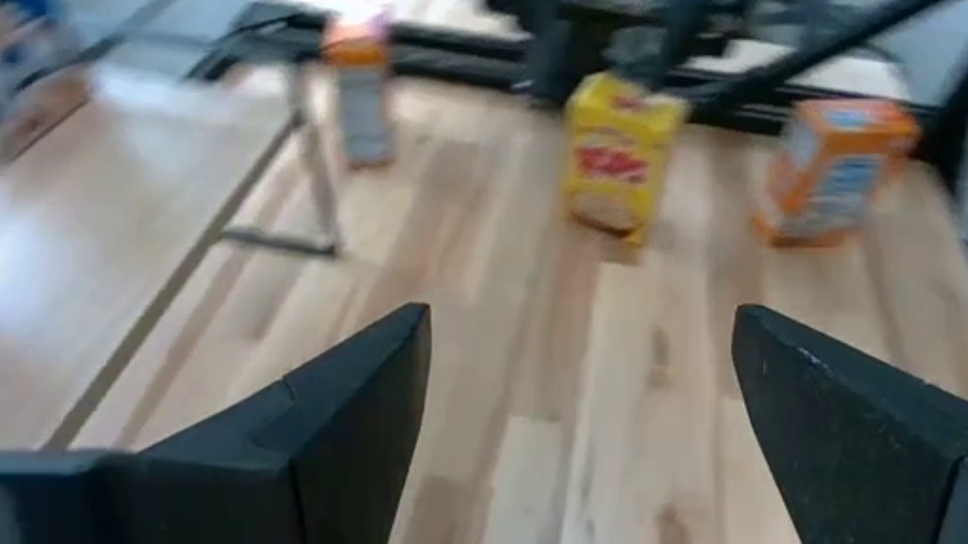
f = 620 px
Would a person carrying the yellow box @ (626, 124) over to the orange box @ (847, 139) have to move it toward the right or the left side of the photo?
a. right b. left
a. right
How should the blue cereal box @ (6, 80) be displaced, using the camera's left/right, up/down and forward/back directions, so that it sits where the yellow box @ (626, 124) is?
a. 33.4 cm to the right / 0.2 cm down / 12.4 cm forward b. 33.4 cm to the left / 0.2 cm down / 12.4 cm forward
a. 33.4 cm to the right / 0.2 cm down / 12.4 cm forward
